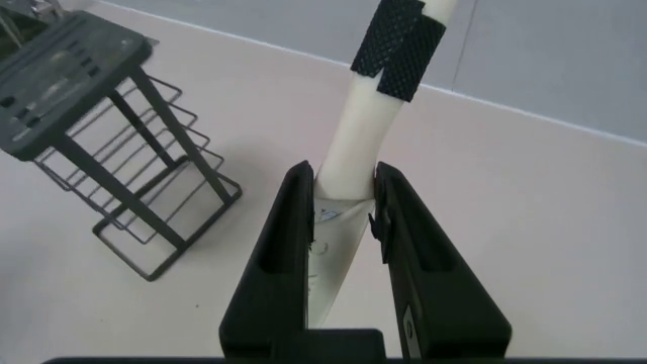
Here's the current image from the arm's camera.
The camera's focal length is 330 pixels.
In the comparison between pixel x=500, y=272 and pixel x=190, y=200, the closer to the camera is pixel x=500, y=272.
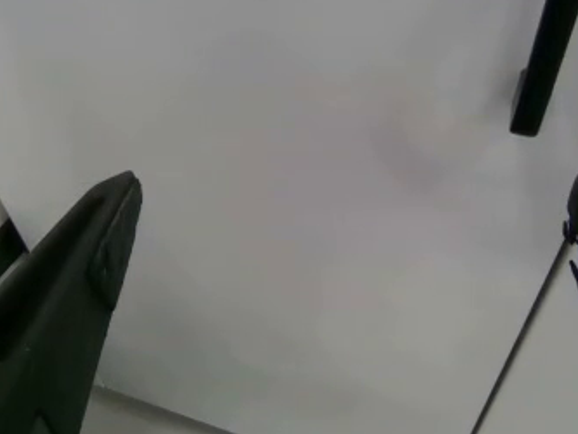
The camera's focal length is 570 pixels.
In the comparison between pixel x=216, y=125 and pixel x=280, y=330, the closer to the camera is pixel x=216, y=125.
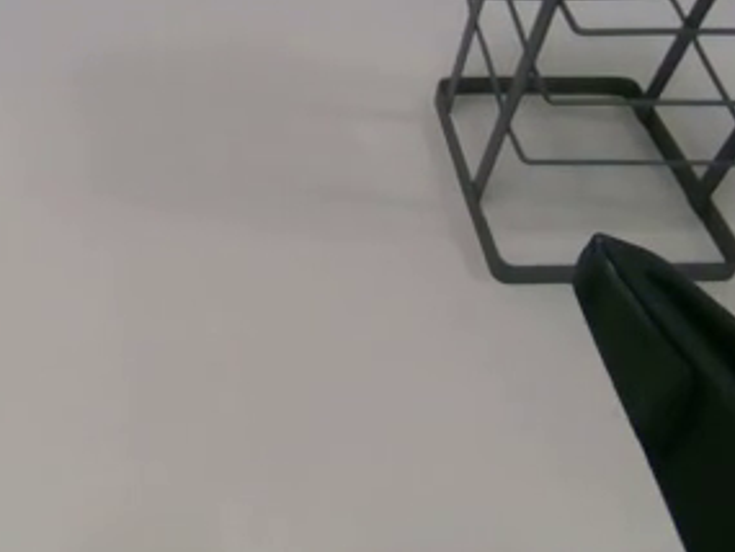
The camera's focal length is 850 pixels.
In the comparison between pixel x=339, y=233 and pixel x=713, y=145, the closer to the camera is pixel x=339, y=233.
